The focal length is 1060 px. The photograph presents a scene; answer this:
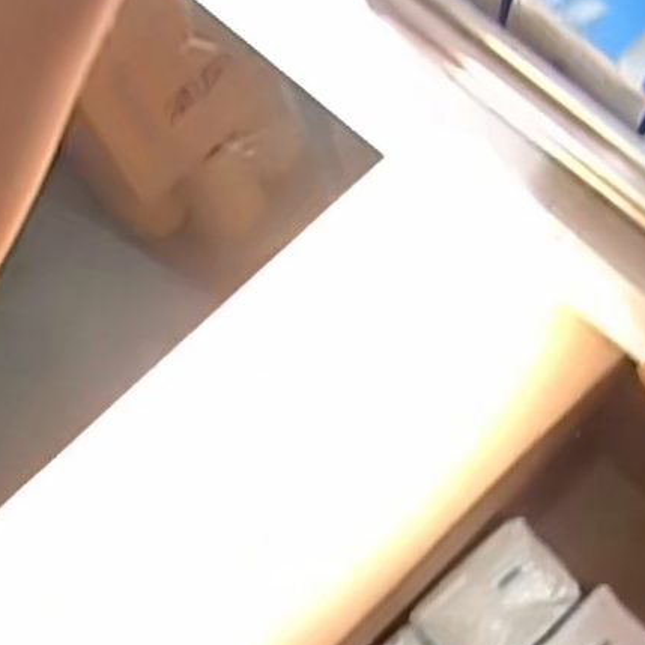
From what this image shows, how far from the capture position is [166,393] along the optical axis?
55.3cm

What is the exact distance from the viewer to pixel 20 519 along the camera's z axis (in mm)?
534

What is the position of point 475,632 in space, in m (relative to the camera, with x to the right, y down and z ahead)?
(0.089, 0.180, 0.614)

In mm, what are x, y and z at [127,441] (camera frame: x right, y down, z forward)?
(-97, 59, 547)

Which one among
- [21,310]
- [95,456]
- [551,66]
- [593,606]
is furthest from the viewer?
[21,310]

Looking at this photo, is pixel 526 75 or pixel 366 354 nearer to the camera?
pixel 526 75

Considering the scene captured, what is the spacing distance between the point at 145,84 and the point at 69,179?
0.15 meters

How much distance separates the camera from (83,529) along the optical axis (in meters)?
0.54

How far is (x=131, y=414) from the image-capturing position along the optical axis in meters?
0.55

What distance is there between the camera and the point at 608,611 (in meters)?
0.61

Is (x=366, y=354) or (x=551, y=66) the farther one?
(x=366, y=354)

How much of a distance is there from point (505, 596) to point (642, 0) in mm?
379

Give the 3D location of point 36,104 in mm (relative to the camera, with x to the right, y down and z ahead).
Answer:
(-79, -61, 309)

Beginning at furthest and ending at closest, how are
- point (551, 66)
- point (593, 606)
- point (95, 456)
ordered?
point (593, 606) > point (95, 456) > point (551, 66)

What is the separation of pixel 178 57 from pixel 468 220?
516 mm

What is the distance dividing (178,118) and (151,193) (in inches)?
4.70

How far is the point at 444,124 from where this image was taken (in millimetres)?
550

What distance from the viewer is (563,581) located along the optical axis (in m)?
0.61

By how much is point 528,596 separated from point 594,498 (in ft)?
0.54

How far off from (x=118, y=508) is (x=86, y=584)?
3.8cm

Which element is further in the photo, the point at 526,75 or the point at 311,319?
the point at 311,319

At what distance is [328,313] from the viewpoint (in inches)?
22.20

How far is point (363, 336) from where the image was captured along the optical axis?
1.854 ft
